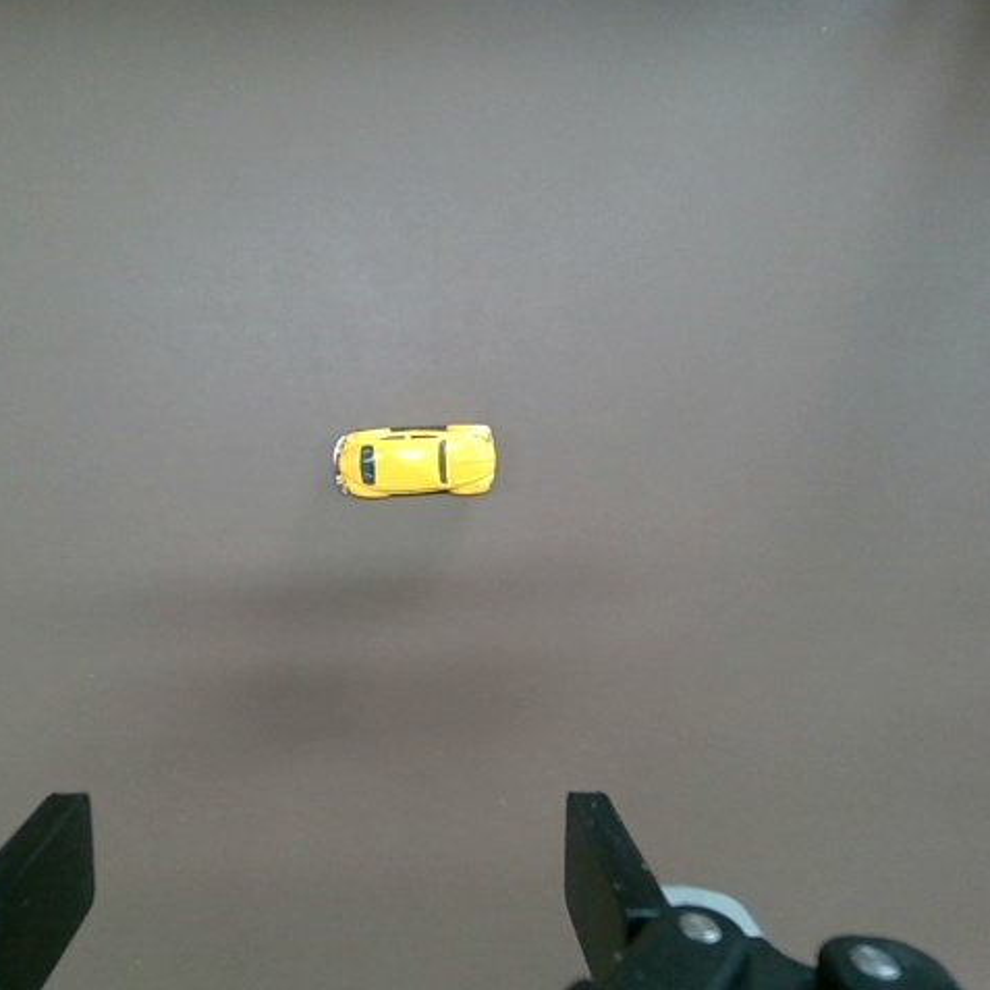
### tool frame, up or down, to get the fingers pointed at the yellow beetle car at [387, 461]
up

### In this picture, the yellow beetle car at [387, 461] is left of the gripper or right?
right

